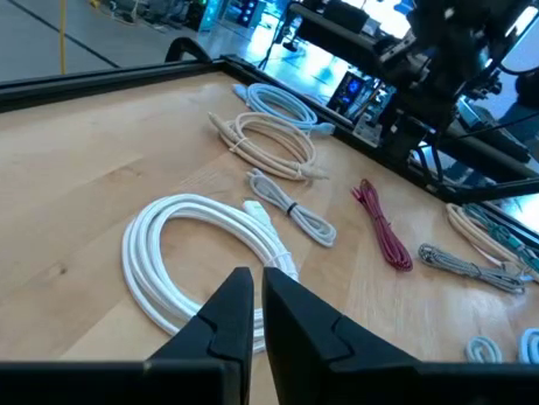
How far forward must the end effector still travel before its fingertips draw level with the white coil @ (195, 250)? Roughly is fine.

Around 7 in to go.

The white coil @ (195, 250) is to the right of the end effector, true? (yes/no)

no

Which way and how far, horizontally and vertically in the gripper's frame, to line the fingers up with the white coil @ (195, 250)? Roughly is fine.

The gripper should go 1 in left and 3 in down.

